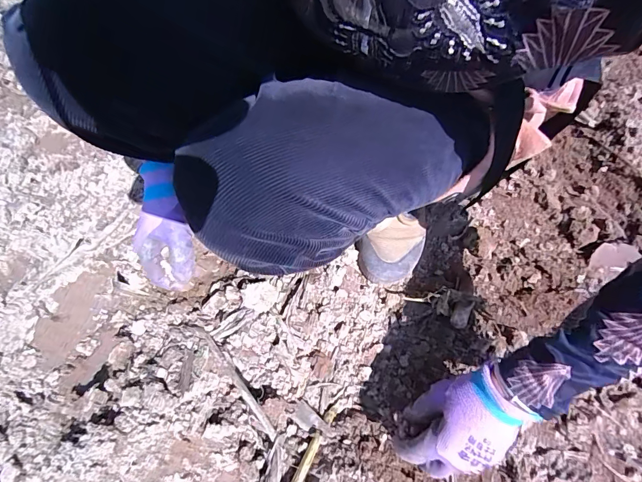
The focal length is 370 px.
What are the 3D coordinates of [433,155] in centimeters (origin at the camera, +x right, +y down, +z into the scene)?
(8.9, -6.8, 29.8)

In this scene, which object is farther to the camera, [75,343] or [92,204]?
[92,204]

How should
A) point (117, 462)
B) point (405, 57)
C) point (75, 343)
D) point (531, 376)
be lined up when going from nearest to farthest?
point (405, 57) → point (531, 376) → point (117, 462) → point (75, 343)

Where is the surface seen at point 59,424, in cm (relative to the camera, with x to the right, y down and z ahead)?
(-32.5, 22.7, 45.1)

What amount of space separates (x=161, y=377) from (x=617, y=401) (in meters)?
0.533

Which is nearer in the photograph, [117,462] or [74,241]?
[117,462]

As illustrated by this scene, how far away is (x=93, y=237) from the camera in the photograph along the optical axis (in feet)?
1.844

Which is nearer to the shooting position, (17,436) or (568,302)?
(17,436)

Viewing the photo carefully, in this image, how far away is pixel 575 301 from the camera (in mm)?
521

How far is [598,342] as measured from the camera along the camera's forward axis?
310 mm

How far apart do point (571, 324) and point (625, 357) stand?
0.043m

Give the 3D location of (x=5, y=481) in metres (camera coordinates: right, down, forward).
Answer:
(-0.354, 0.269, 0.406)

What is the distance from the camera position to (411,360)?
494mm

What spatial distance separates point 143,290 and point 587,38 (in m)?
0.542

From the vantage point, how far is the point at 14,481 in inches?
16.07

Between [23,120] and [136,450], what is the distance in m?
0.646

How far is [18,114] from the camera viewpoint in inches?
27.41

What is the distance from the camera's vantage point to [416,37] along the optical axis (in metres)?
0.197

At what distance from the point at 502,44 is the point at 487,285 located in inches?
16.86

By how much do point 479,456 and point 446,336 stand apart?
15.8 cm

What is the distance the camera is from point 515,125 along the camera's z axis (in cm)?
35.2

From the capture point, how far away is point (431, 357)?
493 mm

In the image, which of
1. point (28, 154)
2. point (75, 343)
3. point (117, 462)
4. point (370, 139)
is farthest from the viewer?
point (28, 154)
